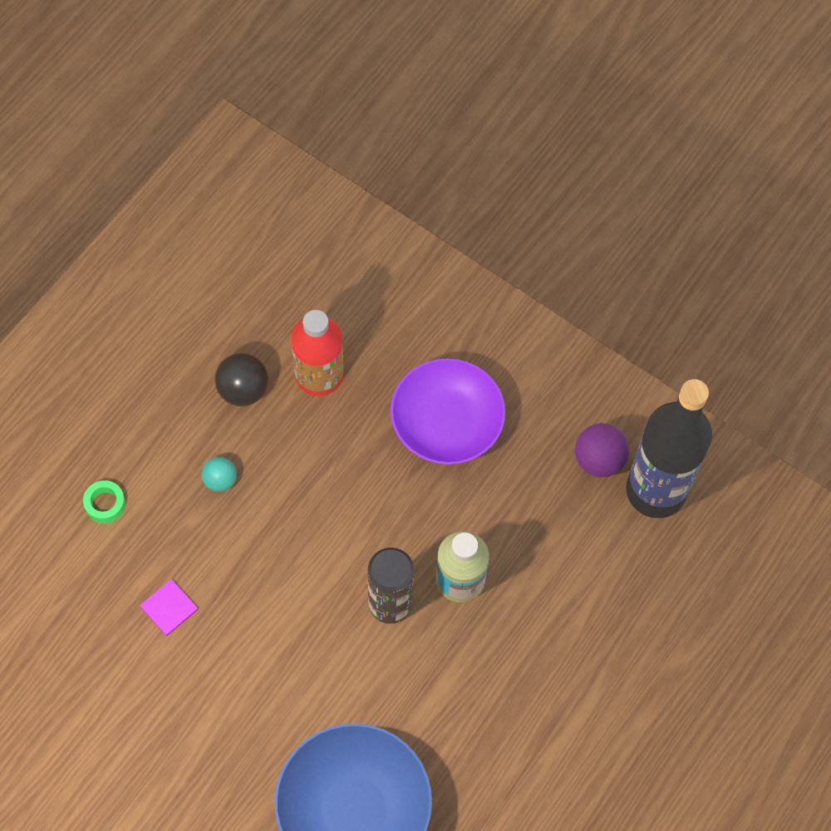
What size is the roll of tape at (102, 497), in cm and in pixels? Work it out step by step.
Physical size ~ 5.4 cm
Edges: (96, 482), (112, 521)
Size in pixels = sqrt((112 - 96)**2 + (521 - 482)**2) = 42 px
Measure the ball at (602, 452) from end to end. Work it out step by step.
Physical size ~ 6.5 cm
Edges: (602, 423), (602, 476)
Size in pixels = 476 - 423 = 53 px
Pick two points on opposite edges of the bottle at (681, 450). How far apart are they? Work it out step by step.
Physical size ~ 7.4 cm
Edges: (642, 436), (703, 459)
Size in pixels = sqrt((703 - 642)**2 + (459 - 436)**2) = 65 px
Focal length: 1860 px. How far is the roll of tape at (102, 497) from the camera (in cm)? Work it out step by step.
Depth = focal length * physical size / size in pixels = 1860 * 5.4 / 42 = 239.1 cm
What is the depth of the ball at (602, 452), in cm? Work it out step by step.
Depth = focal length * physical size / size in pixels = 1860 * 6.5 / 53 = 228.1 cm
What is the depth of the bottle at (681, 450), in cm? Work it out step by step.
Depth = focal length * physical size / size in pixels = 1860 * 7.4 / 65 = 211.8 cm
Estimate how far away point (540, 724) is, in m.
2.185
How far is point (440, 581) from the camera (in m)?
2.208
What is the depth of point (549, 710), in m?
2.191
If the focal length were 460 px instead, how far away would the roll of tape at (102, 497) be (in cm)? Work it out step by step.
Depth = focal length * physical size / size in pixels = 460 * 5.4 / 42 = 59.1 cm
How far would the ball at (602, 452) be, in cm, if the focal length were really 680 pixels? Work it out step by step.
Depth = focal length * physical size / size in pixels = 680 * 6.5 / 53 = 83.4 cm
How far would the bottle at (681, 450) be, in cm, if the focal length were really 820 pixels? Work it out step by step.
Depth = focal length * physical size / size in pixels = 820 * 7.4 / 65 = 93.4 cm
